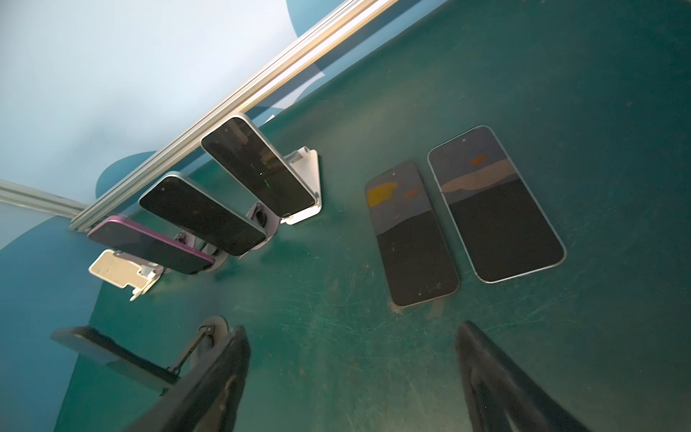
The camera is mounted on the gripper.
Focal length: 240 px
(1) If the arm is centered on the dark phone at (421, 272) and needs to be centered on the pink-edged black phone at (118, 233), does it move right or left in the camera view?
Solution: left
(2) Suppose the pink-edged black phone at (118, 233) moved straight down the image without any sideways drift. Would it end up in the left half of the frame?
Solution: yes
